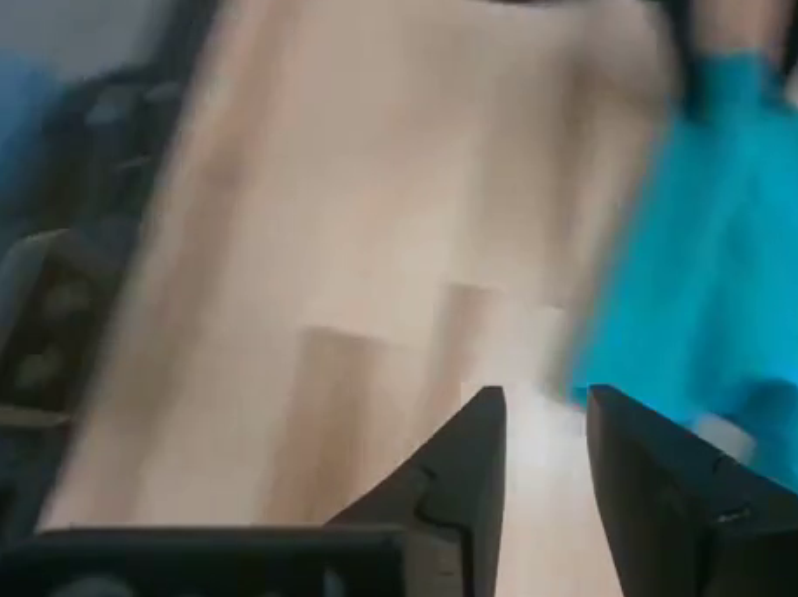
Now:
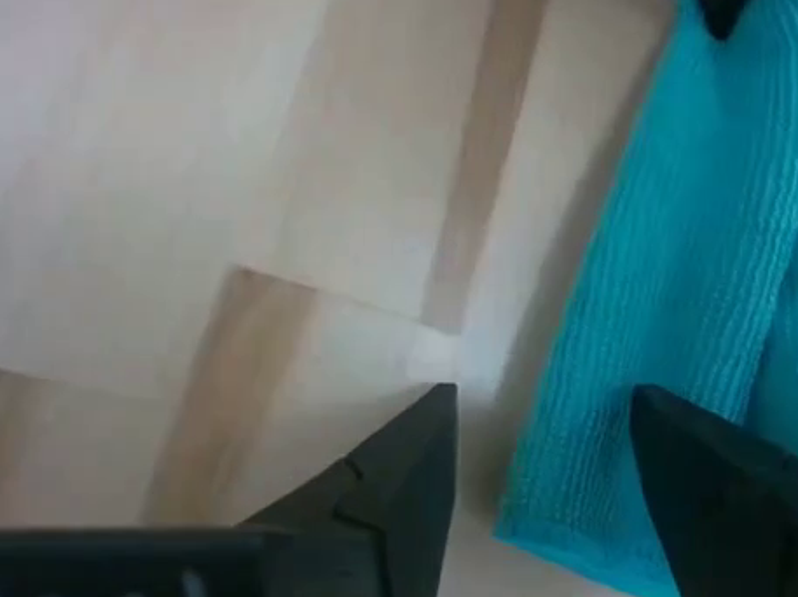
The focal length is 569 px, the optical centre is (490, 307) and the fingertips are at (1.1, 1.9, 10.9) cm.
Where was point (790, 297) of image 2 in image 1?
[738, 285]
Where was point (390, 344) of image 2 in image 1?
[524, 318]
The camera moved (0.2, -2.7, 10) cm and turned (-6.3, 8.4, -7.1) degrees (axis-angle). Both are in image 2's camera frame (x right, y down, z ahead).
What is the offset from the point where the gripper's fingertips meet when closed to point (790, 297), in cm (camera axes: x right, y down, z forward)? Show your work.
Match in image 1: (738, 285)
Lens distortion: small
With the camera's turn undone = (738, 285) rotated by (6.3, -8.4, 7.1) degrees = (650, 249)
Disparity in x = 650 − 790 = -140 px
Pixels from centre = 650 − 490 = 160 px
Depth = (focal length × move right − pixels from centre × move ahead) ÷ disparity = (569 × 0.2 − 160 × 10) ÷ (-140) = (113.8 − 1600) ÷ (-140) = -1486.2 ÷ (-140) = 10.6 cm
Right of the camera = (x − centre x) × depth ÷ focal length = (790 − 490) × 10.6 ÷ 569 = 5.6 cm
Down from the camera = (y − centre y) × depth ÷ focal length = (297 − 307) × 10.6 ÷ 569 = -0.2 cm
Offset = (right, down, depth) − fingertips = (5.6, -0.2, 10.6) − (1.1, 1.9, 10.9) = (4.5, -2.1, -0.3) cm
Between the fingers? no
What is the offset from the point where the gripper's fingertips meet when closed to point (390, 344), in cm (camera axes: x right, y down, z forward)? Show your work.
Match in image 1: (524, 318)
Lens distortion: small
With the camera's turn undone = (524, 318) rotated by (6.3, -8.4, 7.1) degrees = (443, 254)
Disparity in y = 254 − 344 = -90 px
Pixels from centre = 254 − 307 = -53 px
Depth = (focal length × move down − pixels from centre × move ahead) ÷ disparity = (569 × (-2.7) − (-53) × 10) ÷ (-90) = (-1536.3 − (-530)) ÷ (-90) = -1006.3 ÷ (-90) = 11.2 cm
Right of the camera = (x − centre x) × depth ÷ focal length = (390 − 490) × 11.2 ÷ 569 = -2.0 cm
Down from the camera = (y − centre y) × depth ÷ focal length = (344 − 307) × 11.2 ÷ 569 = 0.7 cm
Offset = (right, down, depth) − fingertips = (-2.0, 0.7, 11.2) − (1.1, 1.9, 10.9) = (-3.1, -1.2, 0.3) cm
Between the fingers? maybe
